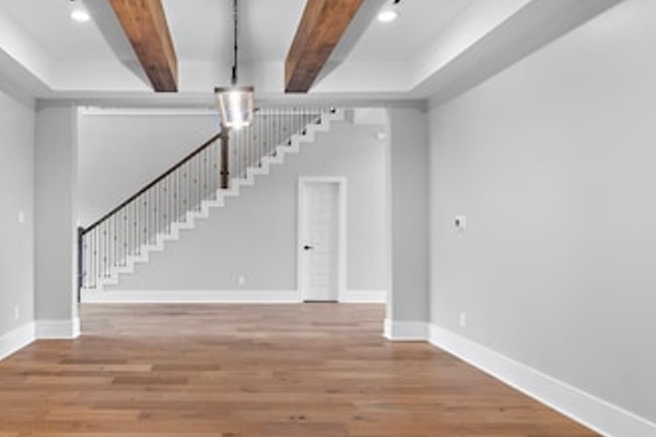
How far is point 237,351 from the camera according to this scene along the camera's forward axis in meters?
5.25

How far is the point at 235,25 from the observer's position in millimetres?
4316

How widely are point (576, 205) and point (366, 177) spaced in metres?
5.80

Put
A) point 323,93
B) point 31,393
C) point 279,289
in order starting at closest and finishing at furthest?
point 31,393 < point 323,93 < point 279,289

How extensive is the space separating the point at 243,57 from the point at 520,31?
2.42 meters

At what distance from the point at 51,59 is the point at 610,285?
488 cm

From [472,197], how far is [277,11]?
2.47 m

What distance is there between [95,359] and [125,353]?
0.34 metres

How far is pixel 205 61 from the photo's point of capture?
5.12 metres

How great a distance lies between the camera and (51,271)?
17.6 ft

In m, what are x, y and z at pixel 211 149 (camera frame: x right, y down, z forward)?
(-2.28, -1.32, 9.89)

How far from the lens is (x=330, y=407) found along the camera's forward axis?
3680mm

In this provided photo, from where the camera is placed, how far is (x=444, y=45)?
189 inches

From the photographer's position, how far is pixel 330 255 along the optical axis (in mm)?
9385

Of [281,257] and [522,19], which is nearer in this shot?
[522,19]

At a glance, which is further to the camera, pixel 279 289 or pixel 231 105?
pixel 279 289

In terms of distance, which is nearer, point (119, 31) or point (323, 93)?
point (119, 31)

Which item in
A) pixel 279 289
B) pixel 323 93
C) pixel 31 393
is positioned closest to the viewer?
pixel 31 393

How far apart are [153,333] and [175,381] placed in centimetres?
209

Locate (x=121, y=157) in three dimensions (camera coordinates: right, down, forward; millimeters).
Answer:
(-4080, -1201, 9799)

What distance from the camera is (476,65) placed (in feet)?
15.8

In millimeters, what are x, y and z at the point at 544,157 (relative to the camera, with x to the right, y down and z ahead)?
(1468, -435, 4140)

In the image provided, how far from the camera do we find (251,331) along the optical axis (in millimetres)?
6350
